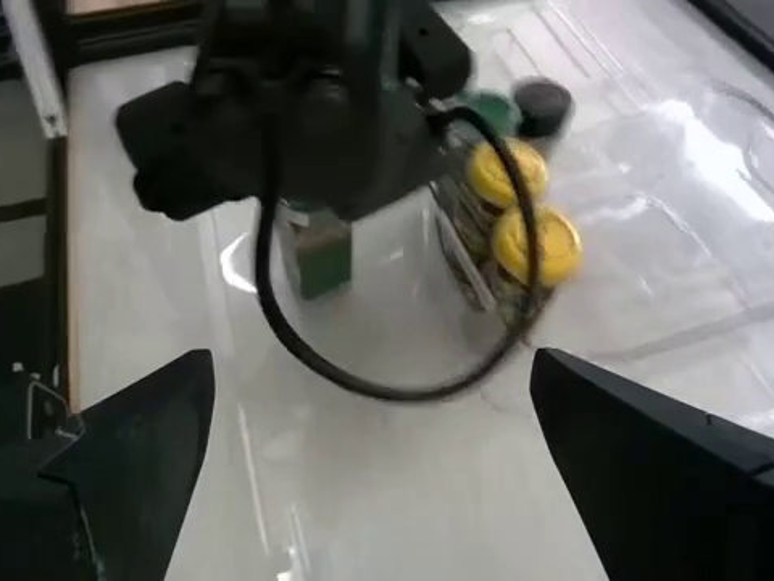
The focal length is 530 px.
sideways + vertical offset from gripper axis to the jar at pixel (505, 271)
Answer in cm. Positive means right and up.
8.8, -4.2
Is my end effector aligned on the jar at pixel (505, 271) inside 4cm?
No.
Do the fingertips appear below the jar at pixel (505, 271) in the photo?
Yes.
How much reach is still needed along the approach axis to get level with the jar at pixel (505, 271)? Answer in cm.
19.6
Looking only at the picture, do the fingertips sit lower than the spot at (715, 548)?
No.
